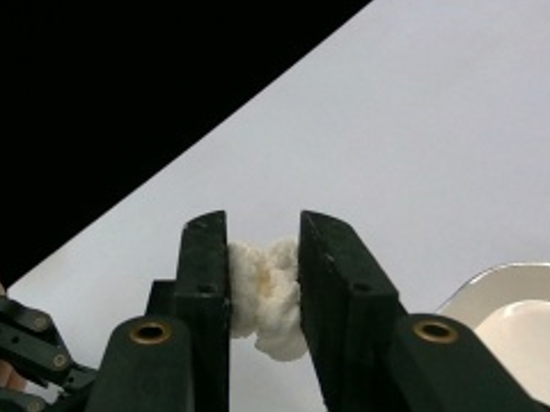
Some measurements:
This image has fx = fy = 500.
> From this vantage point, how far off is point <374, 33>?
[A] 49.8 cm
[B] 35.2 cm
A
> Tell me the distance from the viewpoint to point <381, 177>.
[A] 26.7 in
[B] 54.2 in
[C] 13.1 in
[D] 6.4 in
C
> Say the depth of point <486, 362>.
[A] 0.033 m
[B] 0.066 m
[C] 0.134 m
B
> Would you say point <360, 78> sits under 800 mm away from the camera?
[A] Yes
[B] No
A
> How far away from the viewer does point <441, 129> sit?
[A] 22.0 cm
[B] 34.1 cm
B
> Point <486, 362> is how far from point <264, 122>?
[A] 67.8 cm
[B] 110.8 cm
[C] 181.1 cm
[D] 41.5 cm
D
